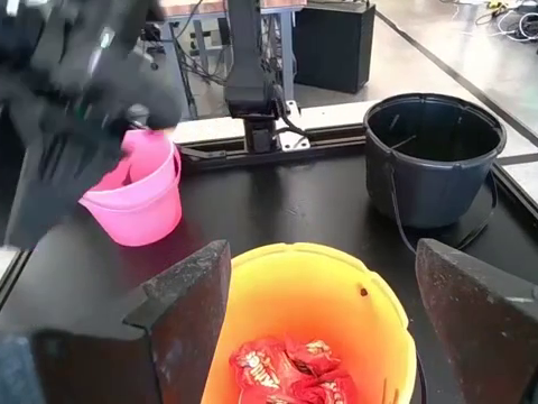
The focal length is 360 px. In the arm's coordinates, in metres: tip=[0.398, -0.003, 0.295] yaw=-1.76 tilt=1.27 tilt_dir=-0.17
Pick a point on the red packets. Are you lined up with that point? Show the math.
Red packets: pixel (289, 376)
Where the gripper would land if lowered vertically: below the image
Error right in the image ≈ -0.025 m
Error up in the image ≈ 0.082 m
Image right, in the arm's axes = (cos(yaw), sin(yaw)) = (cos(-1.76), sin(-1.76)) = (-0.188, -0.982)
Image up, in the arm's axes = (-sin(yaw), cos(yaw)) = (0.982, -0.188)
Move = error right × image right + error up × image up = -0.025 × (-0.188, -0.982) + 0.082 × (0.982, -0.188) = (0.085, 0.009) m
Target = tip + move = (0.398, -0.003) + (0.085, 0.009) = (0.483, 0.006) m
Distance to move = √(0.085² + 0.009²) = 0.085 m
Lined up (within 0.02 m)? 0.085 ≥ 0.02, so no
